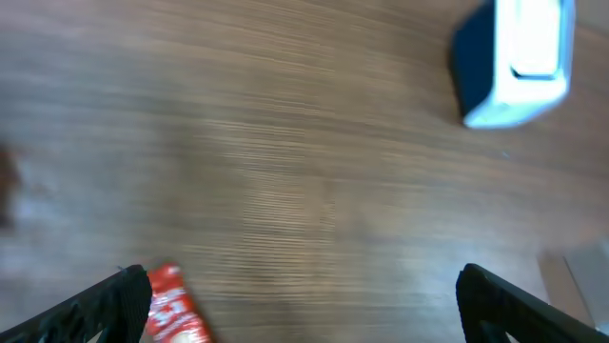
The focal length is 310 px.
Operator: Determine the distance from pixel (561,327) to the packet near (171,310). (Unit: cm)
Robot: approx 21.7 cm
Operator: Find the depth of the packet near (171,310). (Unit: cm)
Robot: It's roughly 21.1 cm from the lens.
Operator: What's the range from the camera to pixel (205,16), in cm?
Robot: Close to 28.1 cm.
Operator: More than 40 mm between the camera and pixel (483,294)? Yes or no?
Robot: yes
